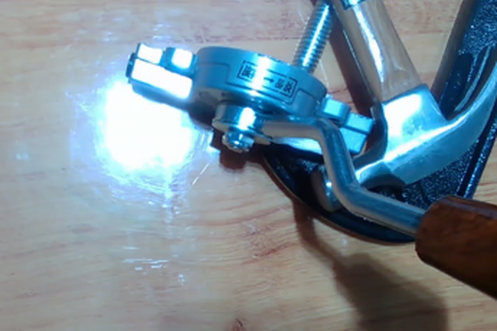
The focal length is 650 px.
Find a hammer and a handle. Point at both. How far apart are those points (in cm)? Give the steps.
Hammer: pixel (424, 140), depth ≈ 38.0 cm
Handle: pixel (386, 65), depth ≈ 38.2 cm
Difference in the image plane ≈ 4.9 cm
Depth difference = 38.2 − 38.0 = 0.2 cm
Straight-line distance = √(difference in the image plane² + depth difference²) = √(4.9² + 0.2²) = 4.9 cm
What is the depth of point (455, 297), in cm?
42.7
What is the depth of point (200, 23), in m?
0.423
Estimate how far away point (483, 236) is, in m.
0.230
